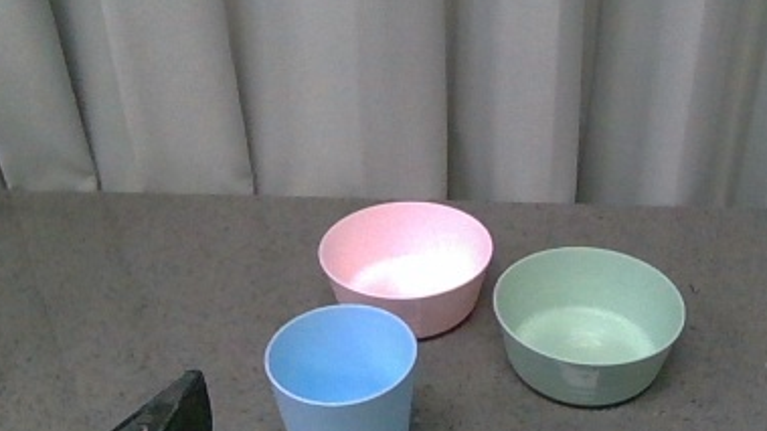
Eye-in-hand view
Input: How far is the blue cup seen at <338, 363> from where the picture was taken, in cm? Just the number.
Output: 45.1
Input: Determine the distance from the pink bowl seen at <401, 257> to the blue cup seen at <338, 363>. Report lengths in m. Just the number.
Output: 0.168
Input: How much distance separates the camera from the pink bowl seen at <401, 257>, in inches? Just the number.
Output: 24.0
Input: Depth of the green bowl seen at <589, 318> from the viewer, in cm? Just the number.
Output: 55.2
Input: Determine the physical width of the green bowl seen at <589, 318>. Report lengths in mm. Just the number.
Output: 114
